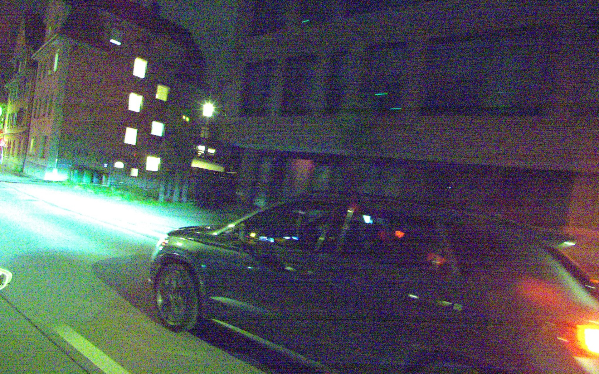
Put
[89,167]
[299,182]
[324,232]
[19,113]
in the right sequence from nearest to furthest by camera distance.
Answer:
[324,232] < [299,182] < [89,167] < [19,113]

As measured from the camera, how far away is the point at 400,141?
11.9m

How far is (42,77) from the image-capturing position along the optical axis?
25947 mm

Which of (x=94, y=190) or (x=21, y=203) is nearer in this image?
(x=21, y=203)

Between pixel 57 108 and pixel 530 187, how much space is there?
94.2 feet

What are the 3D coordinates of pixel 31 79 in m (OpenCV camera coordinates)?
(-26.00, -10.79, 29.76)

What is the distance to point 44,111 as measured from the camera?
24.6 metres

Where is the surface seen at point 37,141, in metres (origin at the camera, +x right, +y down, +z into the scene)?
(-21.70, -4.27, 25.37)

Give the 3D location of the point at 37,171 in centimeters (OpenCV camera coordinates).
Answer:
(-2055, -179, 2403)

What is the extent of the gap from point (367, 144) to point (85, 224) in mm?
8436

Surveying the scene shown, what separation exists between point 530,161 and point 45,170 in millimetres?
28734

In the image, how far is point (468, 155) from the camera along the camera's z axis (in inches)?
422

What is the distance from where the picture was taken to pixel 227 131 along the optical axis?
1721 centimetres

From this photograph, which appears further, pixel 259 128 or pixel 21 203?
pixel 259 128

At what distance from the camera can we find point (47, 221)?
26.3 feet

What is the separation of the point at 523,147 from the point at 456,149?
194cm

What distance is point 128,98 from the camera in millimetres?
25386

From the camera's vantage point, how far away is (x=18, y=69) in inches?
1433

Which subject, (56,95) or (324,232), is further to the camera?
(56,95)

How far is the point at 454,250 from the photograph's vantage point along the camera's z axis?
2.10 metres

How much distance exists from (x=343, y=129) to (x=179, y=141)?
29.9 feet

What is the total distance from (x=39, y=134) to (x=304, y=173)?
23019 mm

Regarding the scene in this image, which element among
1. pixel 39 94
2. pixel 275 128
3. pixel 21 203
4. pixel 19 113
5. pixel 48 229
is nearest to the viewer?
pixel 48 229
